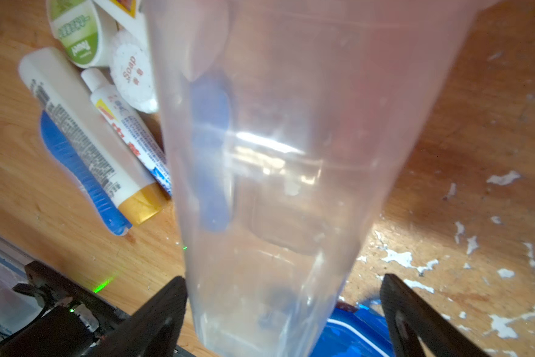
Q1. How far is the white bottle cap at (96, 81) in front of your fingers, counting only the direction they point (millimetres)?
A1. 75 millimetres

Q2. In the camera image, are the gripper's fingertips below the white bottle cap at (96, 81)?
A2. yes

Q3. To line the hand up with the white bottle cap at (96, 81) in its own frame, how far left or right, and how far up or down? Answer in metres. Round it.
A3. 0.12 metres left and 0.08 metres up

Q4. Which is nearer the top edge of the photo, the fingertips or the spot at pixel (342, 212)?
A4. the spot at pixel (342, 212)

